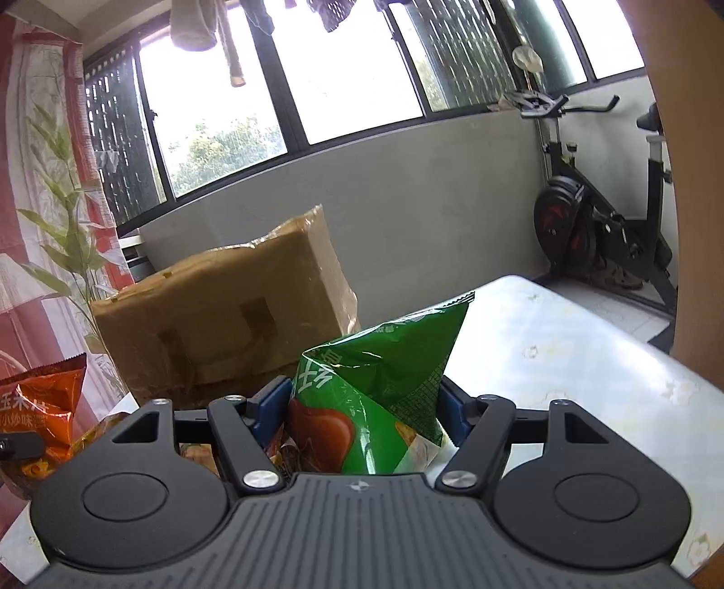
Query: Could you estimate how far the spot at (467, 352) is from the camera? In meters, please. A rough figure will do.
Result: The spot at (467, 352) sits about 0.43 meters away.
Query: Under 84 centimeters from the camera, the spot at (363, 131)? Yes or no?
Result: No.
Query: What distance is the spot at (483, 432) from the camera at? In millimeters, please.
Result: The camera is 74 millimeters from the spot at (483, 432).
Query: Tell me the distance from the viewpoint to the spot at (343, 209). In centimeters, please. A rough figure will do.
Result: 161 centimeters from the camera.
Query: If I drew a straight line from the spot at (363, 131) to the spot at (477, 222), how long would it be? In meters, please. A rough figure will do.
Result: Straight line: 0.79 meters.
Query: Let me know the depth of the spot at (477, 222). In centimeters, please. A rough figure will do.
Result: It's 174 centimeters away.
